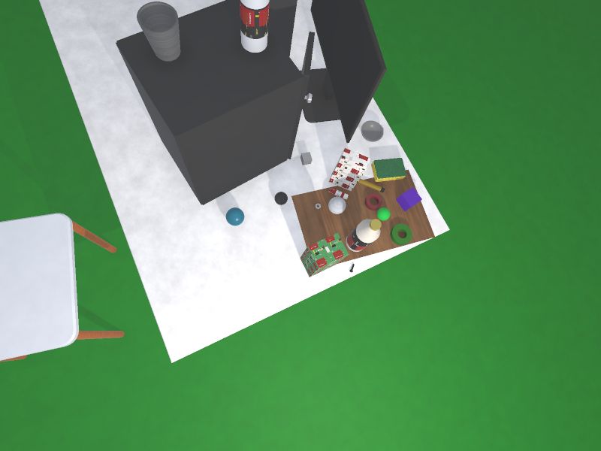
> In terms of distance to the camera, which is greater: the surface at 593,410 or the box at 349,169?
The surface at 593,410.
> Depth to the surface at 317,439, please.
59.5 inches.
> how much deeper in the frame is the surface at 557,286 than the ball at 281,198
29.6 inches.
